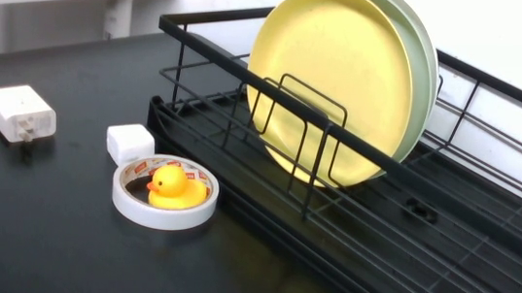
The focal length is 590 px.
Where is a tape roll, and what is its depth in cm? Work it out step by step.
Position in the image: (139, 211)
Edge pixels: (113, 186), (216, 198)
Span in the image = sqrt((216 - 113)^2 + (198 - 186)^2) = 104 px
True span: about 8.8 cm
Distance from the camera = focal length * true span / span in the image = 590 * 8.8 / 104 = 49.9 cm
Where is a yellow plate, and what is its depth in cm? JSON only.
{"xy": [327, 37], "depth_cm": 57.9}
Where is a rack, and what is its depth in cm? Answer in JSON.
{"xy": [452, 243], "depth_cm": 58.1}
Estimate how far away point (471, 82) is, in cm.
70.6
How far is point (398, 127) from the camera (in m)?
0.56
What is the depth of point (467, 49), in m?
0.70
